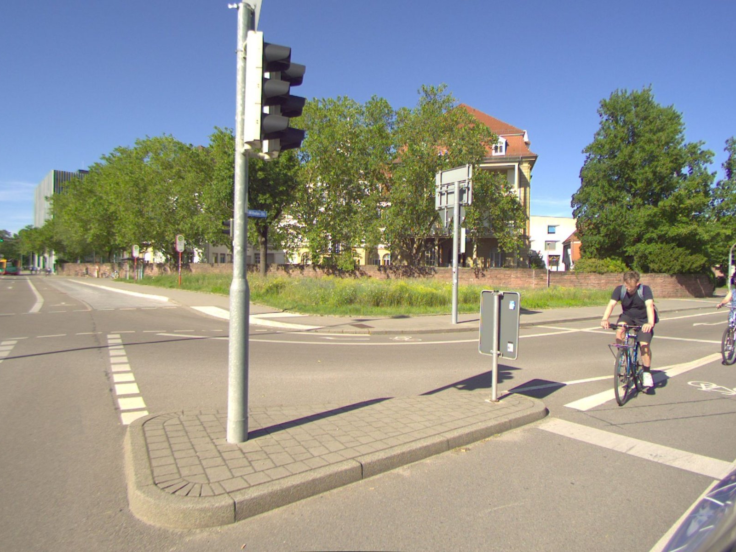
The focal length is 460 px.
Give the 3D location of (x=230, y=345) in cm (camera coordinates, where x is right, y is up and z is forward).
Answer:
(-281, -137, 924)

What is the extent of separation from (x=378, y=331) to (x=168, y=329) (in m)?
5.64

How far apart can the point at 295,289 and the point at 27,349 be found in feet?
39.8

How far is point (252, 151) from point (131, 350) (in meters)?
6.18

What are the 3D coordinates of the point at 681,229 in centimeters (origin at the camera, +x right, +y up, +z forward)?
(2962, 420, 4419)

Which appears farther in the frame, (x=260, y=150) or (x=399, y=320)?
(x=399, y=320)

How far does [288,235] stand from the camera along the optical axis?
4789cm

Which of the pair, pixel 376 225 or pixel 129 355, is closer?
pixel 129 355

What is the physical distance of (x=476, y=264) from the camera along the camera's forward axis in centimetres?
5319

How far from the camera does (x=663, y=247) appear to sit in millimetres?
45170

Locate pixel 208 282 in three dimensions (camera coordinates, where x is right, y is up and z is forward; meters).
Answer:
(-10.53, -0.43, 29.81)

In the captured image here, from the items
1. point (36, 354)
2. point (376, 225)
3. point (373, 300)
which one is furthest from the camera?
point (376, 225)

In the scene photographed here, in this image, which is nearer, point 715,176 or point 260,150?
point 260,150

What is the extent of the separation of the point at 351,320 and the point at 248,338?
4.75 meters

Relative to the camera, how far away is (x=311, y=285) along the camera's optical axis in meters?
20.4

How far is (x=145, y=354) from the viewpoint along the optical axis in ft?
26.2

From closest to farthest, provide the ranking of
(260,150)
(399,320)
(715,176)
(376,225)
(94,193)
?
1. (260,150)
2. (399,320)
3. (376,225)
4. (715,176)
5. (94,193)

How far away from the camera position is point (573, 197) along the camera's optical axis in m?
74.7

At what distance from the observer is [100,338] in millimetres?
9544

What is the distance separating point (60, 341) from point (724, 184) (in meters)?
56.6

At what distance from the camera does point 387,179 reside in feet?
158

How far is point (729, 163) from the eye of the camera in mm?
46813

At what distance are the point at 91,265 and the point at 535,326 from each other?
252 ft
